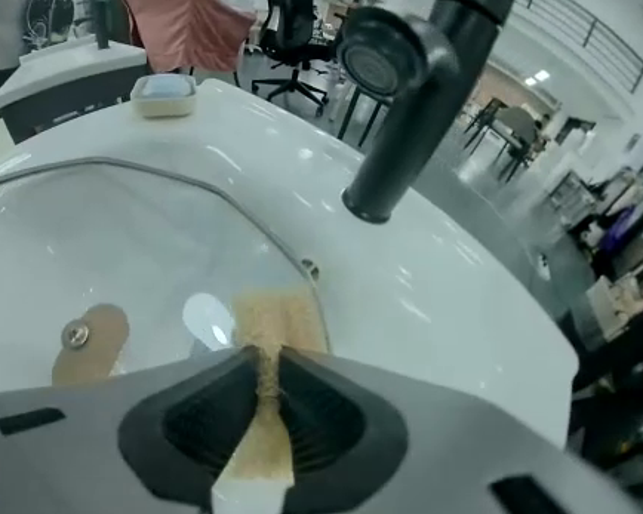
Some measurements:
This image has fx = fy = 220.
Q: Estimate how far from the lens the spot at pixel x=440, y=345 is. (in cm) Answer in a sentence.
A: The camera sees the spot at pixel x=440, y=345 at a depth of 14.6 cm.
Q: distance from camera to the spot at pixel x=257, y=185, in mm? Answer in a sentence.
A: From where the picture was taken, the spot at pixel x=257, y=185 is about 177 mm away.
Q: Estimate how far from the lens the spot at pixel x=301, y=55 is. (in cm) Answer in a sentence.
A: In camera coordinates, the spot at pixel x=301, y=55 has a depth of 113.2 cm.
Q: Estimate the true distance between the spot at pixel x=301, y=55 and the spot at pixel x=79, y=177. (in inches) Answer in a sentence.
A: The direct distance between the spot at pixel x=301, y=55 and the spot at pixel x=79, y=177 works out to 62.6 in.
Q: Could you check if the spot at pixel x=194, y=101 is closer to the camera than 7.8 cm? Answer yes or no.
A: No
